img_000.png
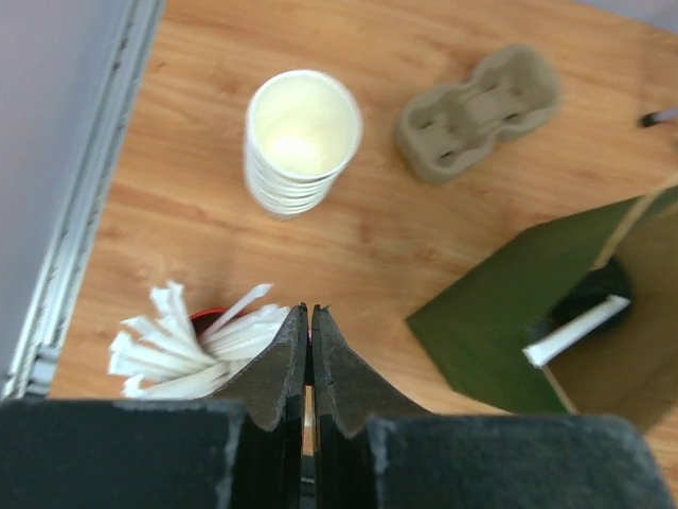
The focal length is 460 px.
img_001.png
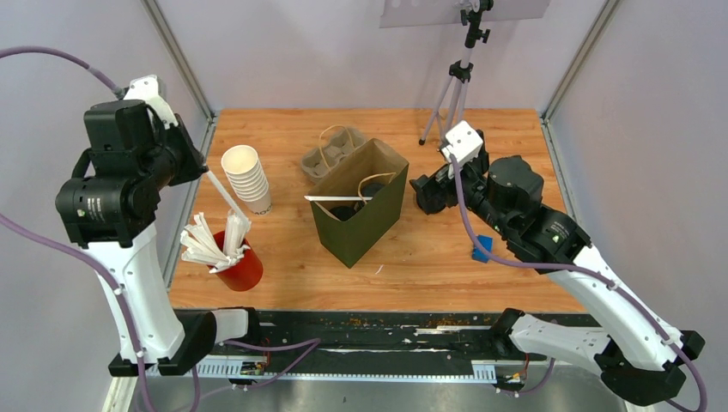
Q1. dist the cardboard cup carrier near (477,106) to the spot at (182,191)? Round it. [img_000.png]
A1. about 0.38 meters

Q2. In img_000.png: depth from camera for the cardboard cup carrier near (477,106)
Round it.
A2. about 0.57 meters

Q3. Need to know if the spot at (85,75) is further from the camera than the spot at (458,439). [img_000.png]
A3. yes

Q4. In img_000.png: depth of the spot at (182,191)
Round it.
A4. about 0.56 meters

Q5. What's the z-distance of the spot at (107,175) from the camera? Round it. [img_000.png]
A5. about 0.56 meters

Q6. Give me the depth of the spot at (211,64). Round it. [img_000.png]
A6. about 0.59 meters

